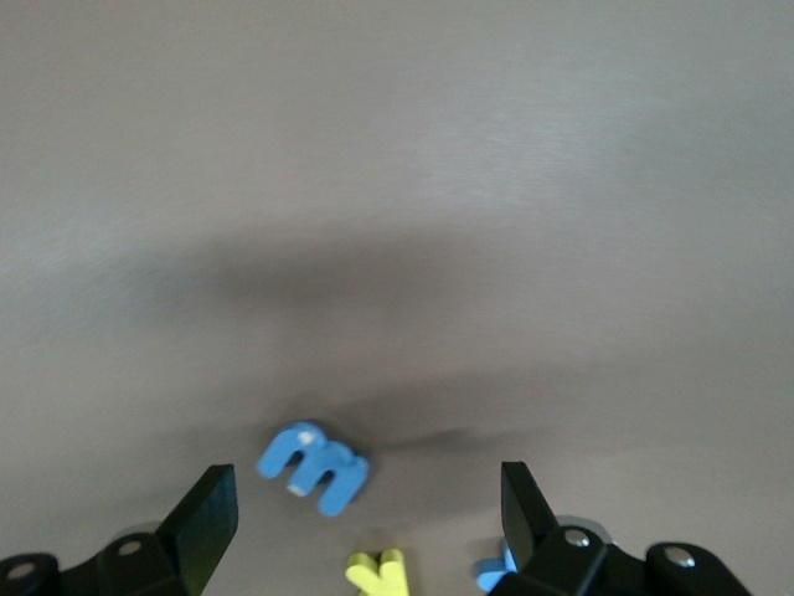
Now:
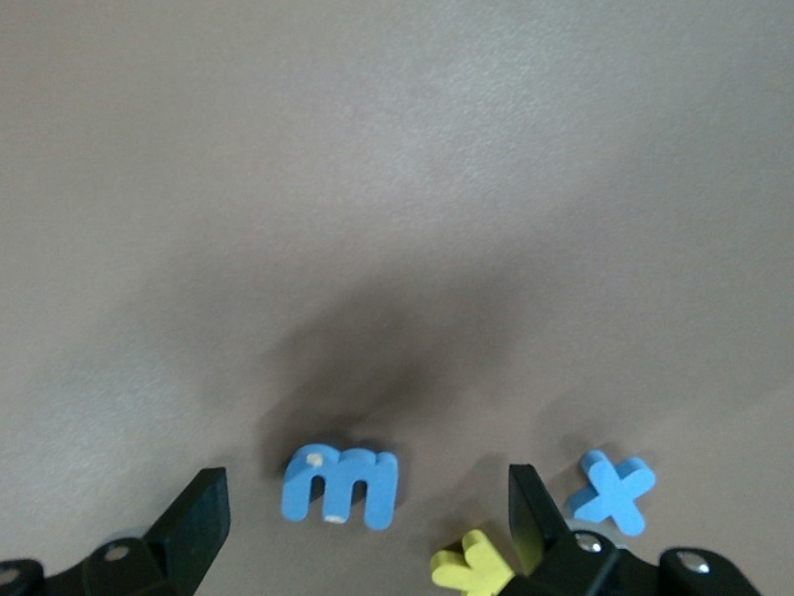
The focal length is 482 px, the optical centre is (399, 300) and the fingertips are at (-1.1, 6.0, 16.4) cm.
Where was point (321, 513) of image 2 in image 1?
[288, 480]
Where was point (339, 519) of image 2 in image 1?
[299, 492]
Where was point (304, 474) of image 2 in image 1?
[291, 445]
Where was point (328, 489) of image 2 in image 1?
[303, 465]
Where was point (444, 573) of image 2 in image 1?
[357, 572]
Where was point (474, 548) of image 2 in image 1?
[390, 564]
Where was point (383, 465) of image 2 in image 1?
[356, 467]
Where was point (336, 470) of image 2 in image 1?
[317, 453]
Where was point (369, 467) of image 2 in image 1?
[344, 463]
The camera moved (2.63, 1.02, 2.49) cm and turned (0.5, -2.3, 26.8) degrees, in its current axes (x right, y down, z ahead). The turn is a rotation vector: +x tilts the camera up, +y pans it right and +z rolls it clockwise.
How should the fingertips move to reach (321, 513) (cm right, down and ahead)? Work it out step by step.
Same point in image 1: (288, 480)
Lens distortion: small
Without the rotation = (288, 480) rotated by (-0.5, 2.3, -26.8) degrees = (401, 510)
Shift in x = 401 - 321 = 80 px
Pixels from centre = 401 - 399 = 2 px
Depth = (focal length · move right - pixels from centre · move ahead) / shift = (482 · 2.63 - 2 · 2.49) / 80 = (1267.66 - 4.98) / 80 = 1262.68 / 80 = 15.8 cm
Right of the camera = (x - centre x) · depth / focal length = (321 - 399) · 15.8 / 482 = -2.6 cm
Down from the camera = (y - centre y) · depth / focal length = (513 - 300) · 15.8 / 482 = 7.0 cm
From the fingertips = (right, down, depth) - fingertips = (-2.6, 7.0, 15.8) - (-1.1, 6.0, 16.4) = (-1.5, 1.0, -0.6) cm
Between the fingers? maybe
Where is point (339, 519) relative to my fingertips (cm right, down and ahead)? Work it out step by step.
Same point in image 1: (299, 492)
Lens distortion: small
Without the rotation = (299, 492) rotated by (-0.5, 2.3, -26.8) degrees = (416, 516)
Shift in x = 416 - 339 = 77 px
Pixels from centre = 416 - 399 = 17 px
Depth = (focal length · move right - pixels from centre · move ahead) / shift = (482 · 2.63 - 17 · 2.49) / 77 = (1267.66 - 42.33) / 77 = 1225.33 / 77 = 15.9 cm
Right of the camera = (x - centre x) · depth / focal length = (339 - 399) · 15.9 / 482 = -2.0 cm
Down from the camera = (y - centre y) · depth / focal length = (519 - 300) · 15.9 / 482 = 7.2 cm
From the fingertips = (right, down, depth) - fingertips = (-2.0, 7.2, 15.9) - (-1.1, 6.0, 16.4) = (-0.9, 1.2, -0.5) cm
Between the fingers? maybe
